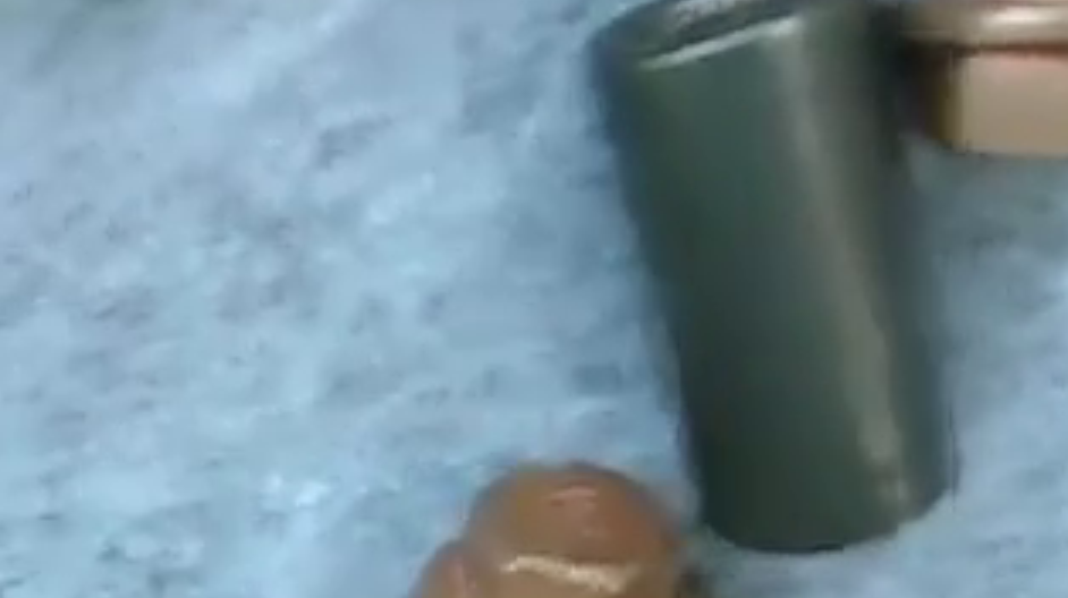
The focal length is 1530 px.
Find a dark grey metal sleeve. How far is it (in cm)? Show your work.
Pixel: (746, 90)
Opposite edges: (658, 293), (916, 229)
Span in pixels = √((916 − 658)² + (293 − 229)²) = 266 px
Physical span ≈ 1.6 cm
Depth = focal length × physical span / span in pixels = 1530 × 1.6 / 266 = 9.2 cm
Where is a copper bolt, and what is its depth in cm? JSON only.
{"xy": [1066, 45], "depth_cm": 8.5}
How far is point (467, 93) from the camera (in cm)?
10.0
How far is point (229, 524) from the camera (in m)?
0.114
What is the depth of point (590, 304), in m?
0.106
